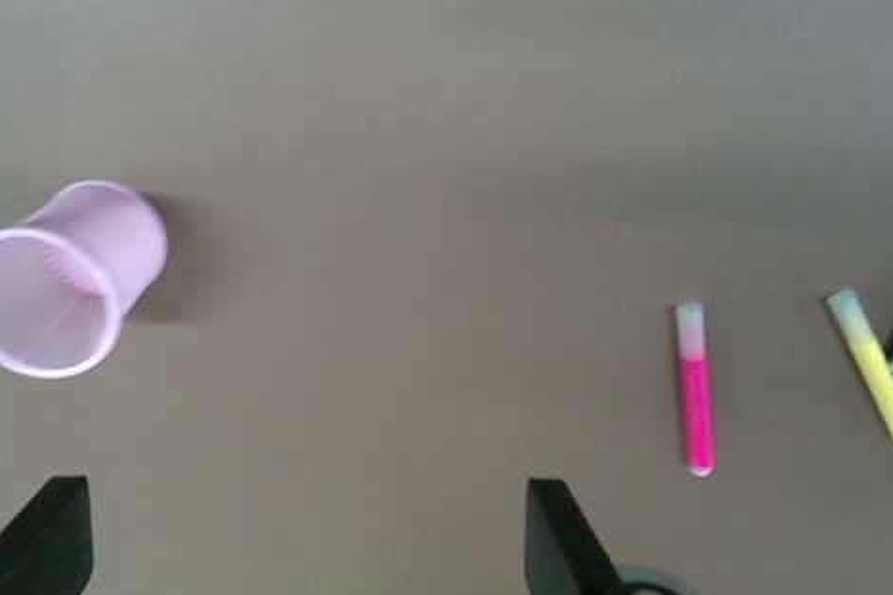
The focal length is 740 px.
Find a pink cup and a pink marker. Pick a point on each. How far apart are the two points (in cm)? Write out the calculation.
Pink cup: at (46, 289), depth ~ 47.0 cm
Pink marker: at (691, 337), depth ~ 48.0 cm
Gap across the image ~ 41.6 cm
Depth gap = 48.0 - 47.0 = 1.0 cm
Distance = sqrt(gap across the image**2 + depth gap**2) = sqrt(41.6**2 + 1.0**2) = 41.6 cm
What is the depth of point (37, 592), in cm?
12.7
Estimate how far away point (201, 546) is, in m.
0.582
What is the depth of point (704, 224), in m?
0.458
